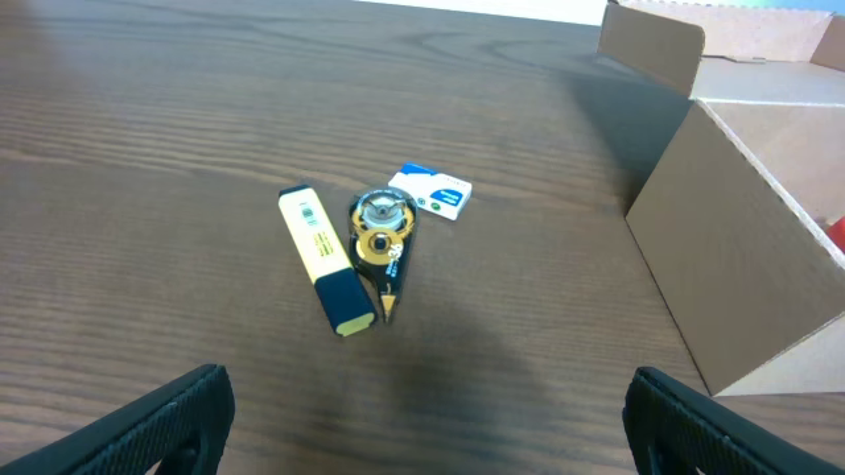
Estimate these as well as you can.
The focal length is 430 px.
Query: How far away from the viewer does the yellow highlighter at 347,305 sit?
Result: 23.5 centimetres
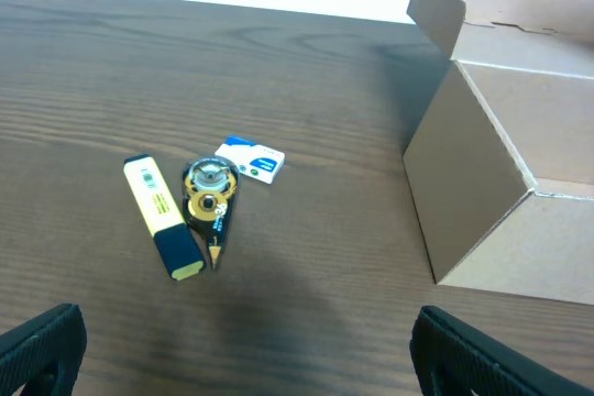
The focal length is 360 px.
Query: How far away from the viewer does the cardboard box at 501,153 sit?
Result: 20.0 centimetres
